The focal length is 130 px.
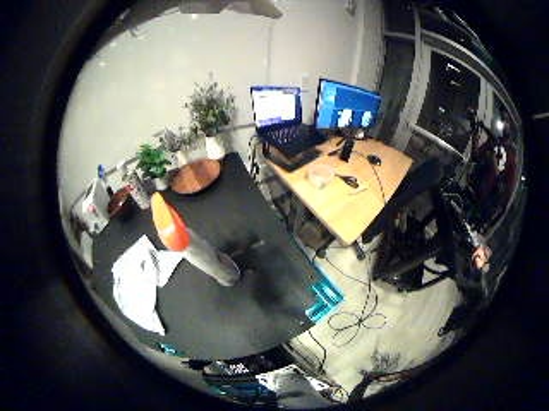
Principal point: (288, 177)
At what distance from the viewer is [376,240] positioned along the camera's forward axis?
3.517ft

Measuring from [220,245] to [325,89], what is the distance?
1.012 metres

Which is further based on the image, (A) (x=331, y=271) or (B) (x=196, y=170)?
(A) (x=331, y=271)

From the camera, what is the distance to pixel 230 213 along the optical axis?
0.429m

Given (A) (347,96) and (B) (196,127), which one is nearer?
(B) (196,127)

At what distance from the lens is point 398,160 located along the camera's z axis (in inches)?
37.17

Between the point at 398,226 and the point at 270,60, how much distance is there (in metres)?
1.741

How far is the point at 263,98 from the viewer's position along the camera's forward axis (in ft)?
1.944

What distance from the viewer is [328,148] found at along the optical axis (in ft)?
3.105

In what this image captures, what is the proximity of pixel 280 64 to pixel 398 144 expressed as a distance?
1718 millimetres

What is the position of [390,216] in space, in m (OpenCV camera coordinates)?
(0.577, 0.254, 0.616)

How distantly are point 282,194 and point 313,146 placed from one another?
828 millimetres

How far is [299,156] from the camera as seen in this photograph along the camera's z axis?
2.582 ft

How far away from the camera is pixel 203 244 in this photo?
6.51 inches

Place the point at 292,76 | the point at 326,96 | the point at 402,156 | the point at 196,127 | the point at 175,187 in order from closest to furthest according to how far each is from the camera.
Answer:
the point at 175,187 < the point at 196,127 < the point at 292,76 < the point at 326,96 < the point at 402,156

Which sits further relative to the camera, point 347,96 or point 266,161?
point 347,96

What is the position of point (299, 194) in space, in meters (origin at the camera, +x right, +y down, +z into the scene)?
(0.031, 0.090, 0.547)

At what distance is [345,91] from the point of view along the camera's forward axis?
0.858 meters

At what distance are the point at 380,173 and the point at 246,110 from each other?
93.3cm

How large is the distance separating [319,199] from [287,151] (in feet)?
0.838

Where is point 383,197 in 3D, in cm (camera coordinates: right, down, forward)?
(42.1, 11.2, 51.0)

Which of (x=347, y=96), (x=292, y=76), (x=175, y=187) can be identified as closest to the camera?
(x=175, y=187)

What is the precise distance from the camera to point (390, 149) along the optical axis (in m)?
1.116
